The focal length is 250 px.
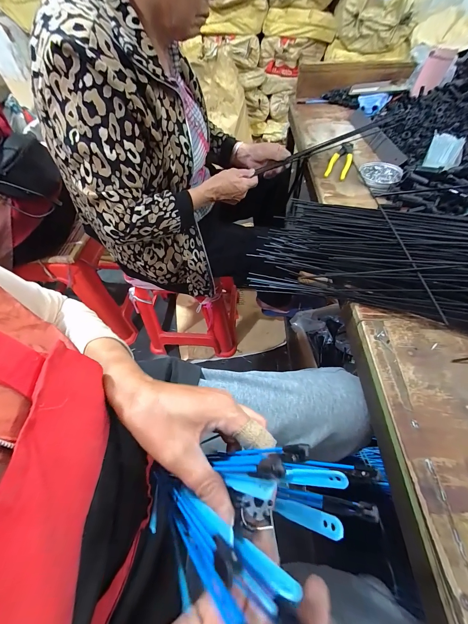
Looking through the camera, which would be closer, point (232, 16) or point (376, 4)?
point (376, 4)

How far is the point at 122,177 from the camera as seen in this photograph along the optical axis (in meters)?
0.468

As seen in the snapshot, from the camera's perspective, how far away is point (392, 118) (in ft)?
2.151

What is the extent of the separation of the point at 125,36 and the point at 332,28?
1.780 m

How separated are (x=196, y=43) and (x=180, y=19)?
1456 millimetres

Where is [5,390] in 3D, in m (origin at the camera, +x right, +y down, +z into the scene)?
(-0.144, 0.050, 0.158)

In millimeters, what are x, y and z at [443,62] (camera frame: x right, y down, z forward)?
(575, -684, 690)

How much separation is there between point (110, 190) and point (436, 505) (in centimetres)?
62.5

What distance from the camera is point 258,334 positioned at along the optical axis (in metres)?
1.213

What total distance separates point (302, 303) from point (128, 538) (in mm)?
871

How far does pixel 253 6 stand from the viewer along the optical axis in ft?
4.775

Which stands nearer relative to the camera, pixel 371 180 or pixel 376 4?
pixel 371 180

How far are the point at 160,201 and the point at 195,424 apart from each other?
1.558 ft

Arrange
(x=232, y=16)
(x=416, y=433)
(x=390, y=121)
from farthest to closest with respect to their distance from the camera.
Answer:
(x=232, y=16)
(x=390, y=121)
(x=416, y=433)

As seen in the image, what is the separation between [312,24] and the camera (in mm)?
1479

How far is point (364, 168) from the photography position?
0.556 m

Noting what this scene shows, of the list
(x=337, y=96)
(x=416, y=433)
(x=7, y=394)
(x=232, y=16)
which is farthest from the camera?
(x=232, y=16)

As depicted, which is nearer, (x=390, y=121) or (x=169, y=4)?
(x=169, y=4)

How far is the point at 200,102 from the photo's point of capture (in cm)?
63.4

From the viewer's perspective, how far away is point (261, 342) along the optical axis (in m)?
1.204

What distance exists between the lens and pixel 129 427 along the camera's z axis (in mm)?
202

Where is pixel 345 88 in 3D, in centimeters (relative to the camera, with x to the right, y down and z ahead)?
(35.3, -70.9, 79.8)

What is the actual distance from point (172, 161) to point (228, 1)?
1.699 m
